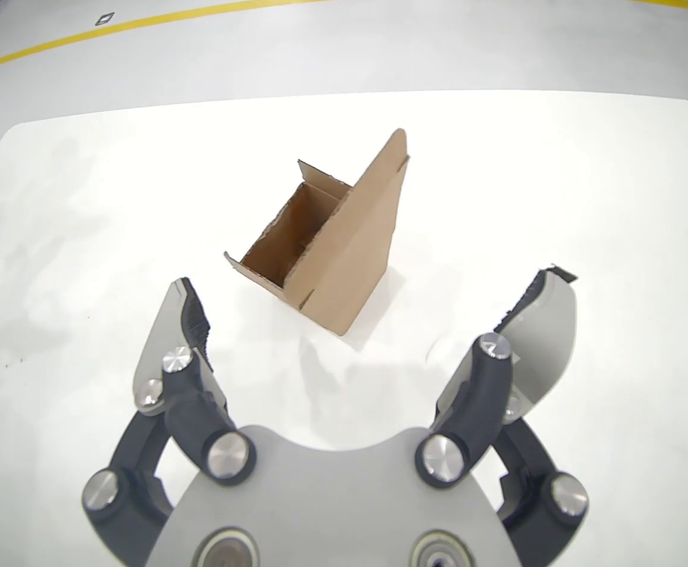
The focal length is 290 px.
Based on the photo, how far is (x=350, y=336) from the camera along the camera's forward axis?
262 mm

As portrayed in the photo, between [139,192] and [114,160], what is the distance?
2.92 inches

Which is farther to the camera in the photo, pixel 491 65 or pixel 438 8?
pixel 438 8

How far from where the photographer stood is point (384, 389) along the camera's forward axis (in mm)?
249

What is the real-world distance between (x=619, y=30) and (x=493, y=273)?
178.9cm

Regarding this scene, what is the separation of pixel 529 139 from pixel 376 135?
0.547 ft

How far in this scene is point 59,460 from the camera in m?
0.266

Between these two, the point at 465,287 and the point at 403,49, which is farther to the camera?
the point at 403,49

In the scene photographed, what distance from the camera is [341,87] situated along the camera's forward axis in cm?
112.0

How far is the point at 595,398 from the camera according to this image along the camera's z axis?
0.224 m

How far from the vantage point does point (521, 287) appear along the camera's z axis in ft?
0.826

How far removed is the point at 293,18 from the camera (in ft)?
4.169

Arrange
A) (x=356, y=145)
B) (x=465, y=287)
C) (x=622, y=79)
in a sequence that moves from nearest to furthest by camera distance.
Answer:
(x=465, y=287), (x=356, y=145), (x=622, y=79)

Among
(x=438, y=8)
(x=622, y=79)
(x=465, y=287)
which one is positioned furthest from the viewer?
(x=438, y=8)

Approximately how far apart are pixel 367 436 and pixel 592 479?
180 millimetres

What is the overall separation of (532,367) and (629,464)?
254 mm

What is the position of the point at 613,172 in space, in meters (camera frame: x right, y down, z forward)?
(0.278, -0.113, 0.263)

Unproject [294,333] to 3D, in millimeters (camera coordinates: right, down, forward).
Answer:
(-48, 45, 269)

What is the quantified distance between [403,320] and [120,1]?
105.53 inches

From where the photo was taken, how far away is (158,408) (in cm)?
8.2

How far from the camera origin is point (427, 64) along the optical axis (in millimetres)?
1103

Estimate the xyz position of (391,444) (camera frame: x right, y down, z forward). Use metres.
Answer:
(0.010, 0.035, 0.064)
